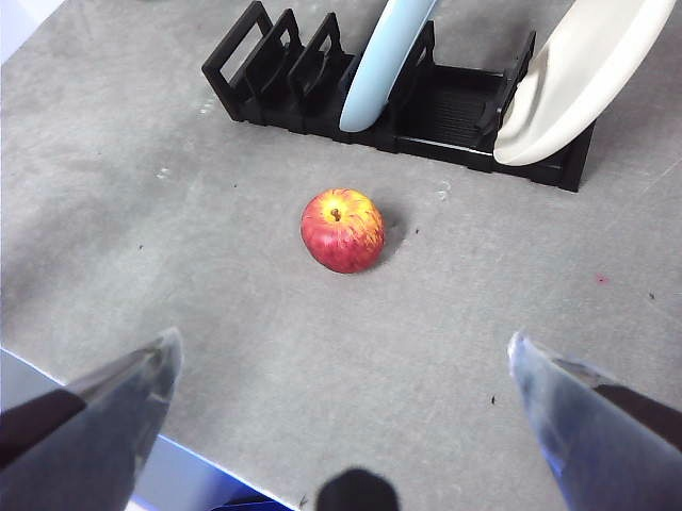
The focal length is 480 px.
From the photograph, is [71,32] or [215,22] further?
[71,32]

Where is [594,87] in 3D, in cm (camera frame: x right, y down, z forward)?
(15.6, -10.6, 30.8)

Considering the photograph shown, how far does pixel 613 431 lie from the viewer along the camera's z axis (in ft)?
0.303

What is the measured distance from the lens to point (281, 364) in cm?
42.1

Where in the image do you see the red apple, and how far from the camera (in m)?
(342, 229), 0.400 m

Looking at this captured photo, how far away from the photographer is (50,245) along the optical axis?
0.559 m

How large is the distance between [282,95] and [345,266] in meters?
0.257

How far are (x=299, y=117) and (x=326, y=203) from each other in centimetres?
16.1

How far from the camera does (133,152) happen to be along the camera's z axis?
605 millimetres

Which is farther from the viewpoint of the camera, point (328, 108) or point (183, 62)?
point (183, 62)

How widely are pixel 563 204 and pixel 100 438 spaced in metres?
0.422

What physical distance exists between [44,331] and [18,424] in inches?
19.51

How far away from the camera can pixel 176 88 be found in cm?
64.8

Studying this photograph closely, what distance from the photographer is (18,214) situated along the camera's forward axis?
1.965 feet

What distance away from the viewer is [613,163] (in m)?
0.440

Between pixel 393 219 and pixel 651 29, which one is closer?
pixel 651 29

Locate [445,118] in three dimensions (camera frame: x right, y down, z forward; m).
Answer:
(0.101, -0.142, 0.505)

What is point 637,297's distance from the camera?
1.240 ft
